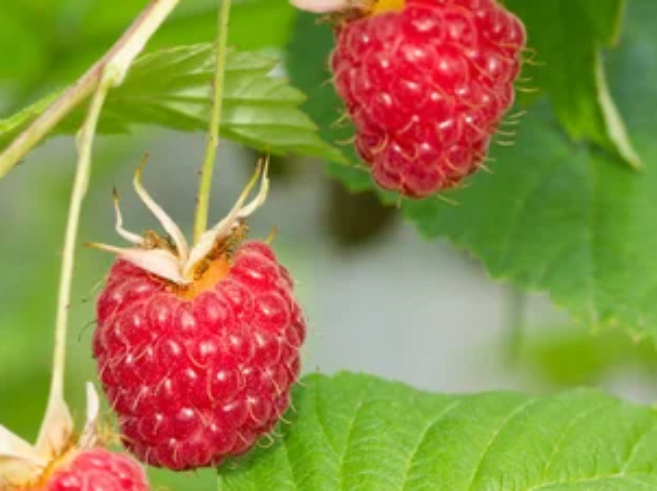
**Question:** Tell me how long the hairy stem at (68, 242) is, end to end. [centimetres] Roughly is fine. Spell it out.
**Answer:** Three centimetres.

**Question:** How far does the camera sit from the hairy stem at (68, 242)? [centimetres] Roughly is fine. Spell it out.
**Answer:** Twenty centimetres.

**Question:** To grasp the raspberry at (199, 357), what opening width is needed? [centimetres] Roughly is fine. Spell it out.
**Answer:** Two centimetres.

